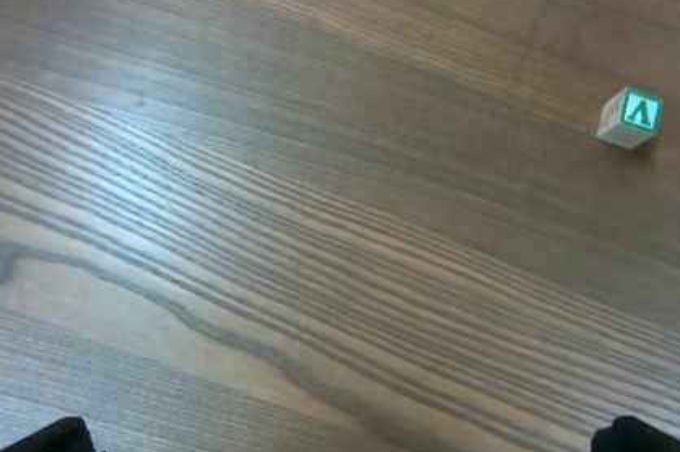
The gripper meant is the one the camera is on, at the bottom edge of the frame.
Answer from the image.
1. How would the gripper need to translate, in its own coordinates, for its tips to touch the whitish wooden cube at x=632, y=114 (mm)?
Right by 198 mm / up by 1 mm / forward by 310 mm
